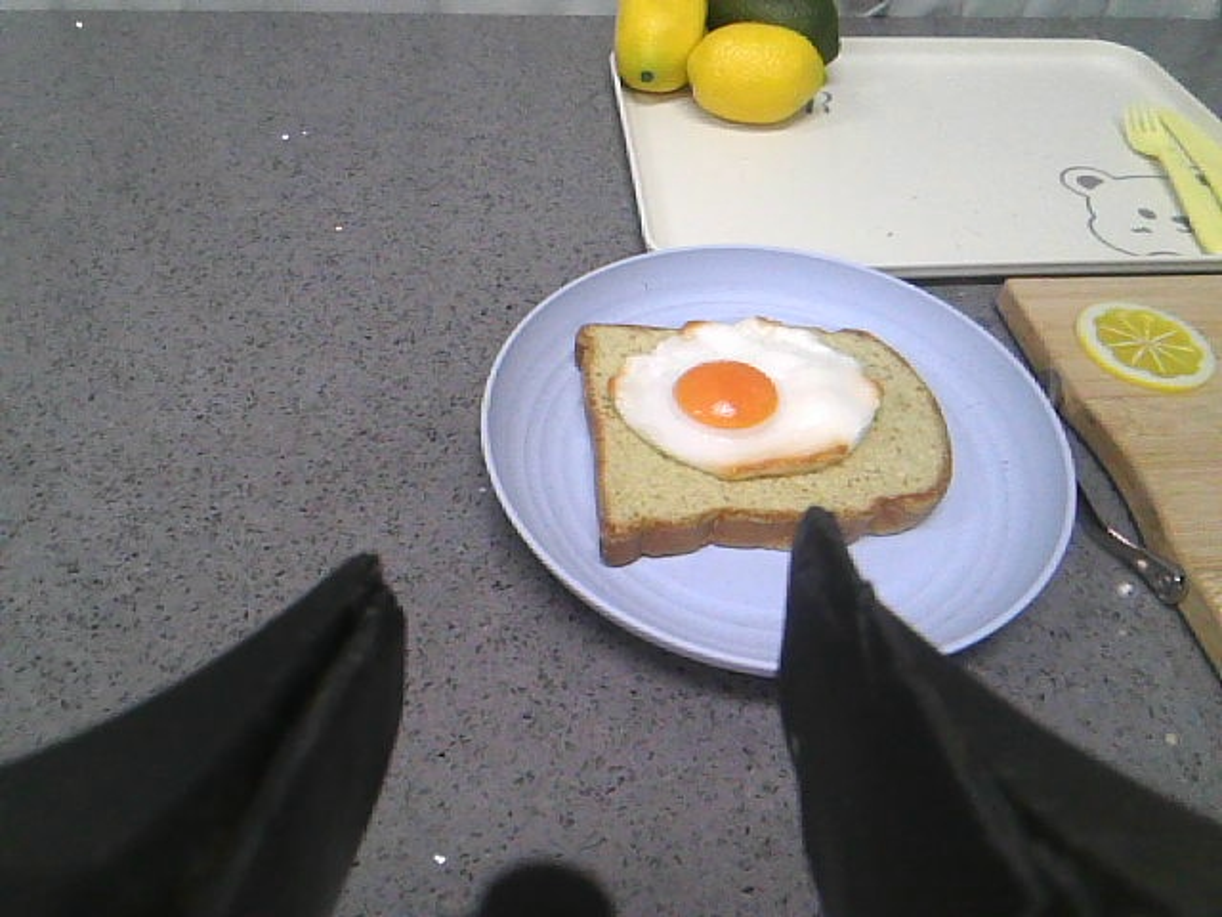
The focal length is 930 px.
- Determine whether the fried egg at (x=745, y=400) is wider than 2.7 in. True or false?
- True
